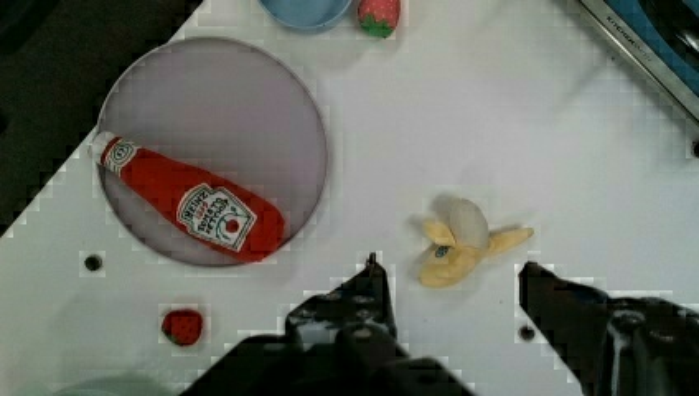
Q1. For this image, determine the depth of the surface at column 309, row 37. [centimetres] No need to be exact. Leave out the unit.
A1. 57

Q2. How far does the camera sit from the surface at column 70, row 213 in centimetres? No need to be exact. Leave out the unit.
A2. 56

Q3. How far is it from the surface at column 309, row 37 over to the surface at column 183, row 241 in centimetres? No need to be exact. Leave out the unit.
A3. 26

Q4. The surface at column 70, row 213 and the surface at column 511, row 273: distance in centimetres? No need to be exact. Leave out the unit.
A4. 49

Q5. Report the depth value at the surface at column 183, row 241. [centimetres] No need to be exact. Leave out the unit.
A5. 55

Q6. how far away is the surface at column 589, row 111 from the camera in this shot
[centimetres] No need to be exact. Leave out the unit.
A6. 58

Q7. I need the actual distance from the surface at column 183, row 362 to the surface at column 403, row 233, not the on-screen one. [centimetres] No need to be exact. Leave out the unit.
A7. 28

Q8. How far back from the lens is the surface at column 511, row 273 in centimetres? No need to be exact. Leave out the unit.
A8. 57

